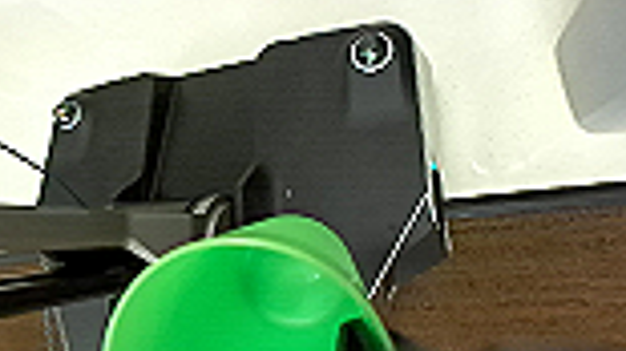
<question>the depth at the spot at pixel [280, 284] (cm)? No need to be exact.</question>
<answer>19cm</answer>
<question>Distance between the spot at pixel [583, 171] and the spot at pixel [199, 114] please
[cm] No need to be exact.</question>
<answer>67cm</answer>
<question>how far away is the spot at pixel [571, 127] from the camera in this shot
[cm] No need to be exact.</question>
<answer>66cm</answer>
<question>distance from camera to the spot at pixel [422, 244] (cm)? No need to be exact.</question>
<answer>44cm</answer>
